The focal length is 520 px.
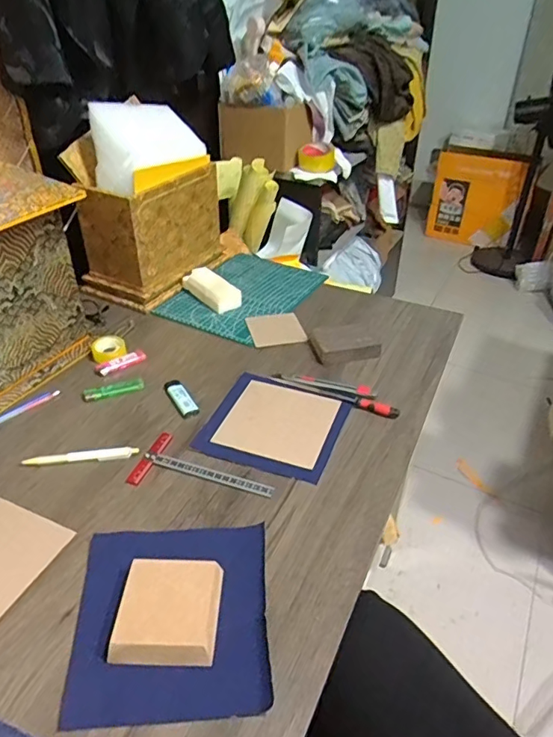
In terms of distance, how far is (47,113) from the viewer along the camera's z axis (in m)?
0.87

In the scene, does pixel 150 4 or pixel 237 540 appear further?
pixel 150 4

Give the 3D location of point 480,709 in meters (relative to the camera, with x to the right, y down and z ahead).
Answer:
(0.211, 0.354, 0.538)

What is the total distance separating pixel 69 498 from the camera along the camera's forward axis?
23.57 inches

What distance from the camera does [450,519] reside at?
5.081 feet

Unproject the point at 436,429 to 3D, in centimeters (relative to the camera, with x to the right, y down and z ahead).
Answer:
(53.7, 20.5, 174.6)

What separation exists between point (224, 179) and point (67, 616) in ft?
3.88

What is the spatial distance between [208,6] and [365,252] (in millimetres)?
1018

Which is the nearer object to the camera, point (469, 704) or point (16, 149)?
point (469, 704)

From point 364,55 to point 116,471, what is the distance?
4.477 ft

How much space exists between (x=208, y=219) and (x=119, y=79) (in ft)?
1.05

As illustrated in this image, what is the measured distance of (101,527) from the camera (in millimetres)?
570

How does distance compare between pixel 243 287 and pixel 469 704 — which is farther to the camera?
pixel 243 287

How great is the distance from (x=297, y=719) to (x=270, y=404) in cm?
39.2

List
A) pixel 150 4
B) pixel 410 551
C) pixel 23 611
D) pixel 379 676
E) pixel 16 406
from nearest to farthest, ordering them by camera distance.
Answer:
pixel 23 611, pixel 379 676, pixel 16 406, pixel 150 4, pixel 410 551

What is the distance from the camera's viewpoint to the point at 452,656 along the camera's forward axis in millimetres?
1209

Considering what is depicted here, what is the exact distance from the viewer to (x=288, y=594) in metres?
0.50

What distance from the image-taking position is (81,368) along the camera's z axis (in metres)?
0.80

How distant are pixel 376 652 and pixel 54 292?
633mm

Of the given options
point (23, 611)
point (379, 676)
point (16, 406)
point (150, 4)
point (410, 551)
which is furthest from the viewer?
point (410, 551)

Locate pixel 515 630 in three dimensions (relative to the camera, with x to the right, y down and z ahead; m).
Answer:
(0.564, 0.618, 1.225)

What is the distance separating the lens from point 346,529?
570mm

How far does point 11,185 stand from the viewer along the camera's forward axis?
699 mm
